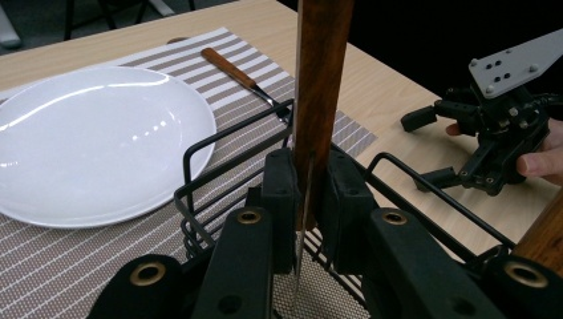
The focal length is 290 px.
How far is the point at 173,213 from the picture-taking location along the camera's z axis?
0.248m

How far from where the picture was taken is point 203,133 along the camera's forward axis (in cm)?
29.3

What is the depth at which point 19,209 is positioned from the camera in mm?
214

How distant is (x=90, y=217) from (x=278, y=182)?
20.2 centimetres

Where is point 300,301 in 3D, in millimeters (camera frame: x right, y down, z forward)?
(14, 107, 217)

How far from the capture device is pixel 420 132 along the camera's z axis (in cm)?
37.6

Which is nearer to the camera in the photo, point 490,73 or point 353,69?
point 490,73

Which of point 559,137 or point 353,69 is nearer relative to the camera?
point 559,137

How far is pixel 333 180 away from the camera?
3.38 inches

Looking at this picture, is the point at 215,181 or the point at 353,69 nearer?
the point at 215,181

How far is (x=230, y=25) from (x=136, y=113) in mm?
243

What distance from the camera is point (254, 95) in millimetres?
365

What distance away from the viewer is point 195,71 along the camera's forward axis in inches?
14.77

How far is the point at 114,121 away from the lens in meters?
0.294

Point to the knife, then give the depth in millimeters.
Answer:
[323,80], 74 millimeters

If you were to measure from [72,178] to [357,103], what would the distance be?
334 mm

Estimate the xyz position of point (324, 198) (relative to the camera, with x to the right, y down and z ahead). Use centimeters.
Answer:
(1.4, 1.3, 9.3)

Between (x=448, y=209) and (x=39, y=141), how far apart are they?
0.406 m
